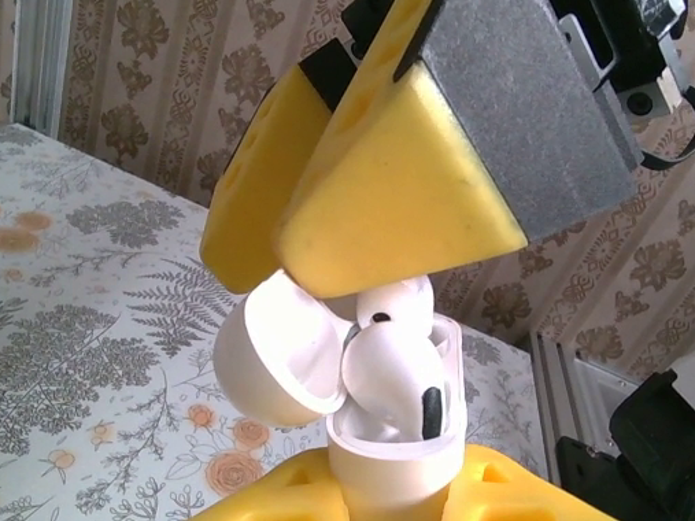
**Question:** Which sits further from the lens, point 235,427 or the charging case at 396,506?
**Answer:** point 235,427

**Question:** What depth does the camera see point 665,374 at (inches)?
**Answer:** ~14.9 inches

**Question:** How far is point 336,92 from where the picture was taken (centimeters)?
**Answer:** ~15.9 centimeters

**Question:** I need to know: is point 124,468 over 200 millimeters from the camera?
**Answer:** yes

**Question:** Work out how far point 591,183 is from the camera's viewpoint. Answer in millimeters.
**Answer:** ~95 millimeters

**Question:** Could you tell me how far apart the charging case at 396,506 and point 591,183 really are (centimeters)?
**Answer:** ~6.5 centimeters

